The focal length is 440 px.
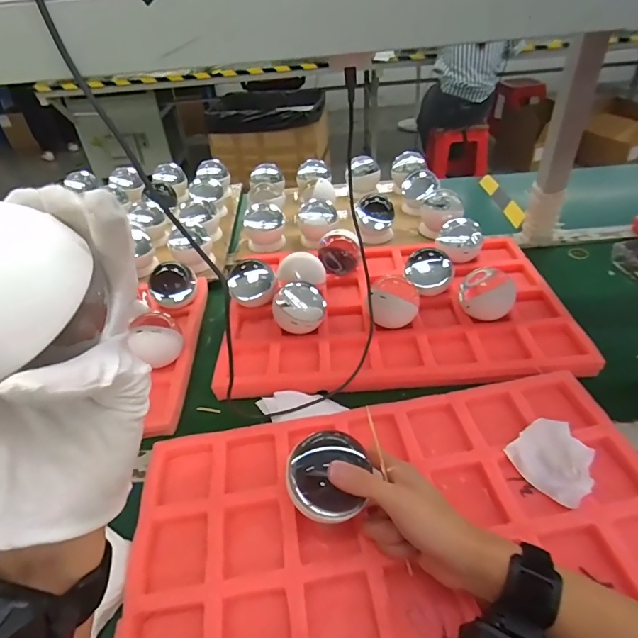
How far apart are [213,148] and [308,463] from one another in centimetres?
223.6

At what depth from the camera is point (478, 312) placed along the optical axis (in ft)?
2.043

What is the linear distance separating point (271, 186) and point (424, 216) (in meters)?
0.315

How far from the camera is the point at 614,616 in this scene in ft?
0.954

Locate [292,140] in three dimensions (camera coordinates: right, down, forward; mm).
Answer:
(-134, -898, 2193)

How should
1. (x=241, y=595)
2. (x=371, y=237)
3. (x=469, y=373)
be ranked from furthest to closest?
(x=371, y=237) → (x=469, y=373) → (x=241, y=595)

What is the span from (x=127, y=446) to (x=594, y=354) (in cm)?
55.9

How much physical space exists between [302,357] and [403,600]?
314mm

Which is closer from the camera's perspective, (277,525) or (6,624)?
(6,624)

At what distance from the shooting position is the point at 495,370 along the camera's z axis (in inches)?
21.98

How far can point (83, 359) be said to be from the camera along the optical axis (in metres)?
0.172

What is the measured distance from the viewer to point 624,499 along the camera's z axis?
0.408 metres

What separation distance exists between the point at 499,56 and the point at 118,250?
8.303 feet

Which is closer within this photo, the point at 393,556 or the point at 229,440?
the point at 393,556

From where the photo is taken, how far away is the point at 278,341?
2.063 ft

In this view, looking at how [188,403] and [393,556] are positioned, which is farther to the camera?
[188,403]

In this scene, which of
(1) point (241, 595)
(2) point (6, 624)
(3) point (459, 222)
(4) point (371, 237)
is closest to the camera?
(2) point (6, 624)

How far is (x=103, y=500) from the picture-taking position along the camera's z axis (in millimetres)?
201

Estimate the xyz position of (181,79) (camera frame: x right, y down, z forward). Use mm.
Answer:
(-794, -1378, 2509)

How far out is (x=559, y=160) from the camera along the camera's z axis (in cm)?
70.1

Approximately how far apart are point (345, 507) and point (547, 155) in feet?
2.153

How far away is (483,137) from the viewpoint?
2.410m

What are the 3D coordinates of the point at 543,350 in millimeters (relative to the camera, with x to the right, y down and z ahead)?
(300, 42, 582)
